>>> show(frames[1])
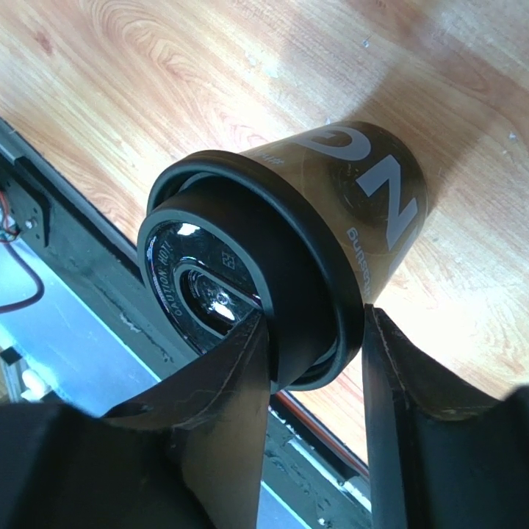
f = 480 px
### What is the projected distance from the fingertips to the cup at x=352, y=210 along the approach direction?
2.6 cm

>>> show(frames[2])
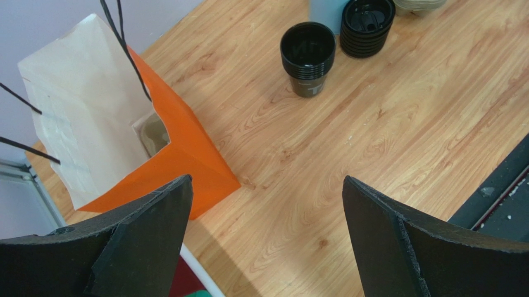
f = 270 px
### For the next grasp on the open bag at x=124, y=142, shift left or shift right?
Left

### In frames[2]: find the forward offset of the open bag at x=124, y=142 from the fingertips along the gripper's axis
21.5 cm

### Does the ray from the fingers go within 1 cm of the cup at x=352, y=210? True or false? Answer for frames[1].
False

